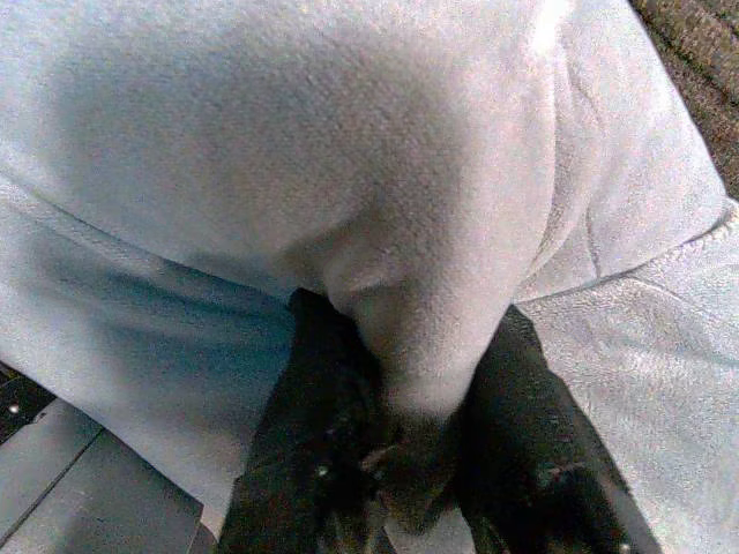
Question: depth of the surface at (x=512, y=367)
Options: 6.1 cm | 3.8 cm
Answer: 6.1 cm

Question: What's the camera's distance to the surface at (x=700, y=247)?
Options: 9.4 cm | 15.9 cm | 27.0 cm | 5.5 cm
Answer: 9.4 cm

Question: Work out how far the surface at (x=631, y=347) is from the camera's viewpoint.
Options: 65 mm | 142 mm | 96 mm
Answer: 96 mm

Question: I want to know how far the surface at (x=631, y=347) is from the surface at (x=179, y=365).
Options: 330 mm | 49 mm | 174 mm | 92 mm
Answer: 92 mm

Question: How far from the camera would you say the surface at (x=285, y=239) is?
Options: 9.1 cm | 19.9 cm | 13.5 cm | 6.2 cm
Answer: 6.2 cm

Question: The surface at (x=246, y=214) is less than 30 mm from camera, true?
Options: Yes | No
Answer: No

